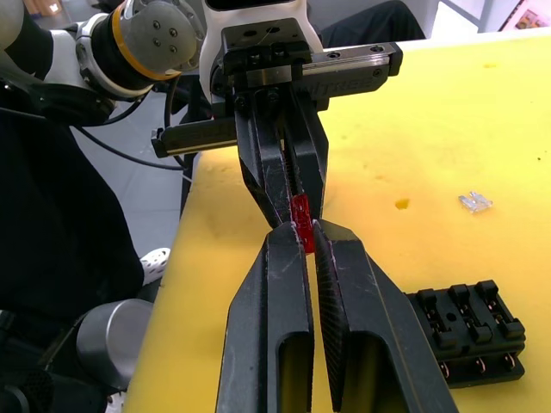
### I want to know how far the surface at (17, 49) is from the camera.
1: 238 mm 2: 500 mm 3: 113 mm 4: 1053 mm
1

### The surface at (145, 63): more than 170 mm from the lens or not?
1: No 2: Yes
2

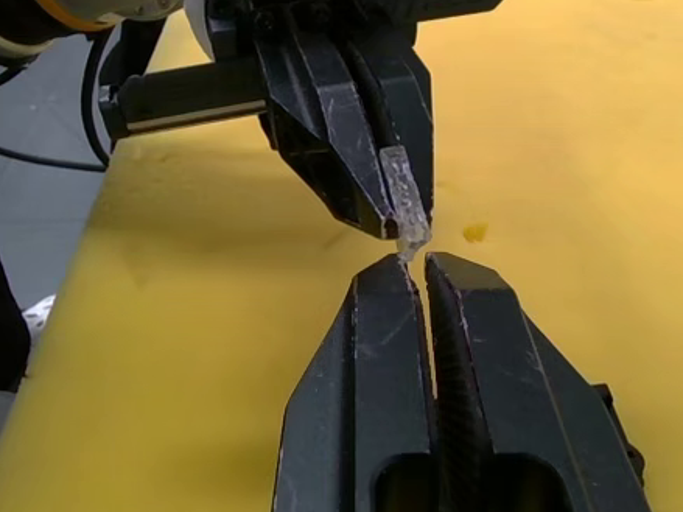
### I want to know how far the surface at (630, 444) is from the camera.
1: 446 mm 2: 204 mm 3: 972 mm 4: 2119 mm
2

### The surface at (171, 182): more than 390 mm from the lens or not?
1: Yes 2: No
2

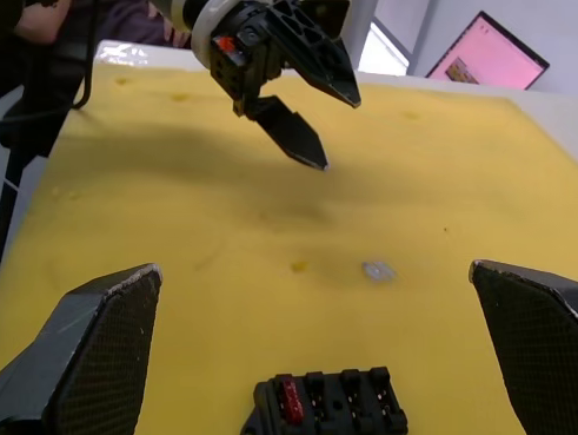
### I want to know how far the surface at (151, 185) is from the camera.
1: 130 mm 2: 339 mm 3: 210 mm
2

### The surface at (313, 296): more than 700 mm from the lens or not?
1: Yes 2: No
2

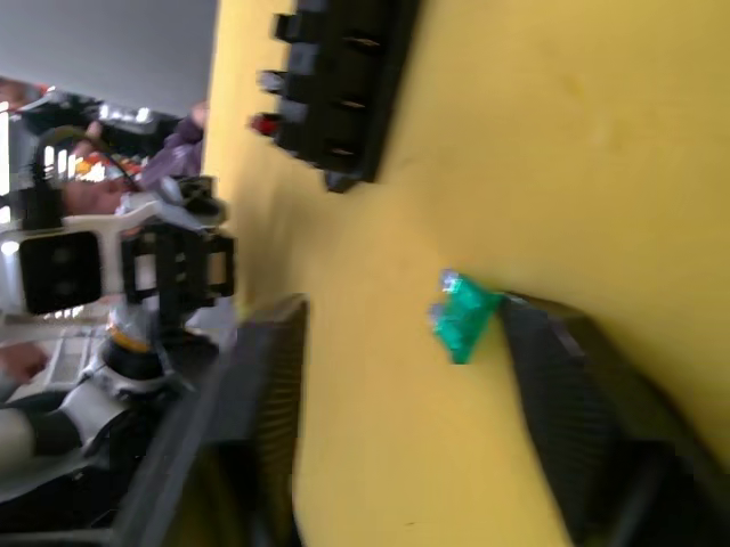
### I want to know how far the surface at (145, 242) is from the camera.
1: 236 mm 2: 148 mm
1

### The surface at (348, 133): more than 70 mm from the lens or not?
1: No 2: Yes
2

